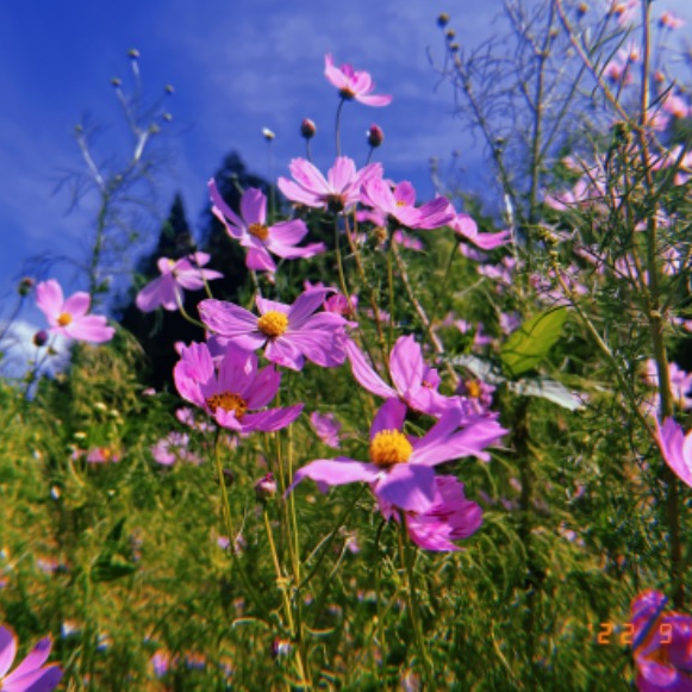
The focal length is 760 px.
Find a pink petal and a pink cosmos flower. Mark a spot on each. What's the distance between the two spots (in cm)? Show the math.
Pink petal: at (336, 472), depth: about 24.5 cm
Pink cosmos flower: at (404, 456), depth: about 25.8 cm
Difference across the image: about 2.2 cm
Depth difference = 25.8 - 24.5 = 1.3 cm
Straight-line distance = sqrt(difference across the image^2 + depth difference^2) = sqrt(2.2^2 + 1.3^2) = 2.6 cm
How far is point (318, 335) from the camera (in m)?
0.324
